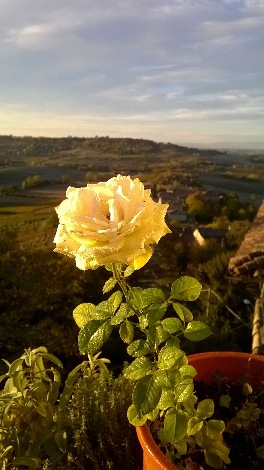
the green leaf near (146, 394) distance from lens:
0.437 m.
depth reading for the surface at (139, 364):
0.459 m.
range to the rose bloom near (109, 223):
0.386 m.
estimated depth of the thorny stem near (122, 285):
0.451 m.
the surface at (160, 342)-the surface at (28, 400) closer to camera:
The surface at (160, 342).
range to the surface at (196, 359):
0.582 m.
